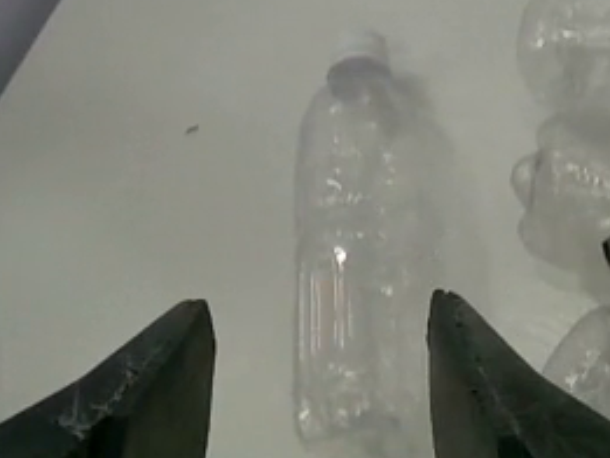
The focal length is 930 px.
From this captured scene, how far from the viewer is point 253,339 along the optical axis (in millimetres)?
486

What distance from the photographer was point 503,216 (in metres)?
0.415

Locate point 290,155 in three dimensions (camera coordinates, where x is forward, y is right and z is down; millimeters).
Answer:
(526, -7, -42)

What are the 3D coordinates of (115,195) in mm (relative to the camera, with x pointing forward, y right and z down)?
(625, -126, -23)

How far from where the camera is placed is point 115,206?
62.0cm

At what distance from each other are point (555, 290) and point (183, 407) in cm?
29.2

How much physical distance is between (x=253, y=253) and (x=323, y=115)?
0.333 feet

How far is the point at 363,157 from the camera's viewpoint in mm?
426

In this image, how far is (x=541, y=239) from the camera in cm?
35.0

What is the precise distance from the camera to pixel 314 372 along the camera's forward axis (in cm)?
38.0

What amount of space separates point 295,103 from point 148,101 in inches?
5.86

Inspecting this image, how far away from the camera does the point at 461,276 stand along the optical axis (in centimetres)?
41.8

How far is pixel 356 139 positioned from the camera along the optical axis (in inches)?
17.07

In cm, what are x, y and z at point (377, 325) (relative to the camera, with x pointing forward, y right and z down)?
(39.0, 3.1, 4.1)

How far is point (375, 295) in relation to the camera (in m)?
0.396

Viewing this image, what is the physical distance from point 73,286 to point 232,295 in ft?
0.490
